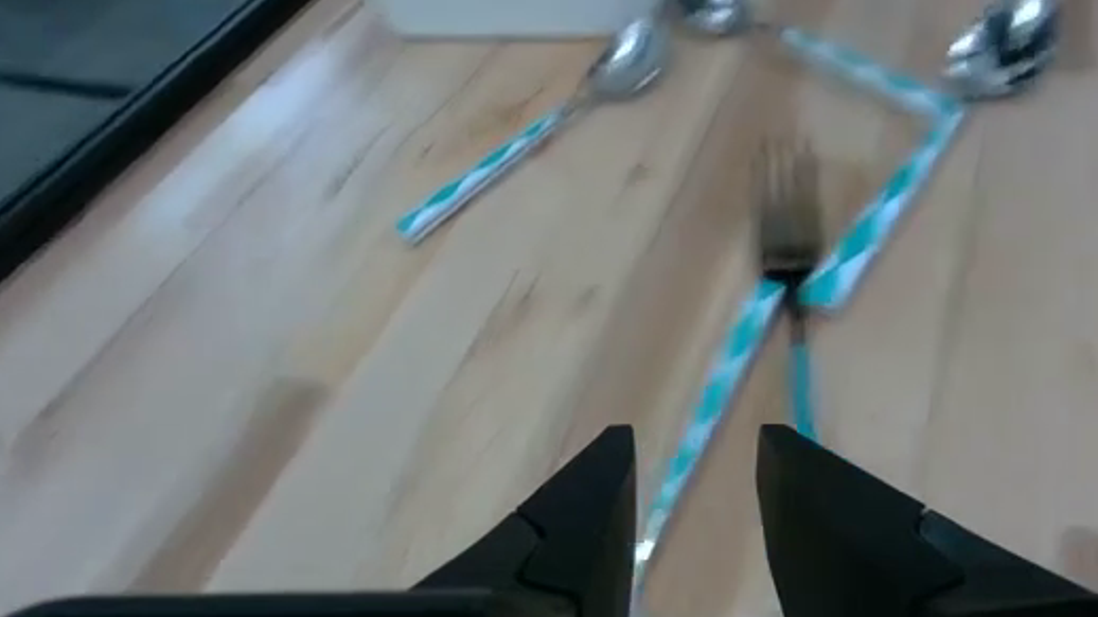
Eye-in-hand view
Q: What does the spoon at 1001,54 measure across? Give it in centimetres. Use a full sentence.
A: The estimated width of the spoon at 1001,54 is 3.6 cm.
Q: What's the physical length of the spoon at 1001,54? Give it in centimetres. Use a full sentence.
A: Physically, the spoon at 1001,54 is about 6.2 cm in length.
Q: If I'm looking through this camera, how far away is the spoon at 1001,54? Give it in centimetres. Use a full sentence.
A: The camera is separated from the spoon at 1001,54 by 30.9 cm.
